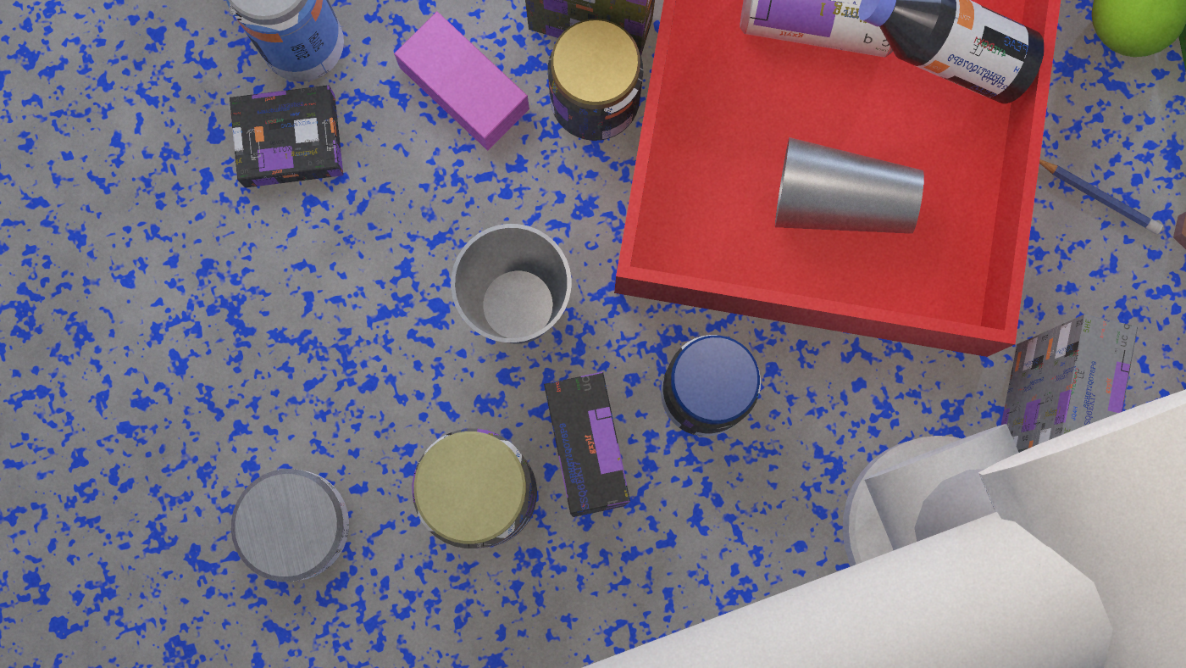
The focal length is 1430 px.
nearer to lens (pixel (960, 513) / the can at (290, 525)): Pixel (960, 513)
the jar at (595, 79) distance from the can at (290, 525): 406 millimeters
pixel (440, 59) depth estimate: 1126 millimeters
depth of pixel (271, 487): 1081 millimeters
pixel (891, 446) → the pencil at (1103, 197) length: 263 millimeters
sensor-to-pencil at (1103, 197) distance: 1142 millimeters
